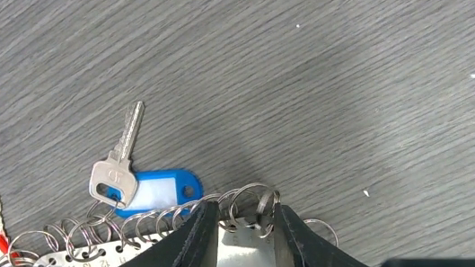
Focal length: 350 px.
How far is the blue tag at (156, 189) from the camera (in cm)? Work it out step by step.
Actual size ≈ 1.8 cm
Endpoints: (152, 171), (160, 207)
Apparent size = √((160 - 152)² + (207 - 171)²) = 37 px
Depth = focal length · actual size / apparent size = 350 · 1.8 / 37 = 17.0 cm
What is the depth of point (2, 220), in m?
0.19
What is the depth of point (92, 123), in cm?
17.2
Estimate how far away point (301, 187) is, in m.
0.16
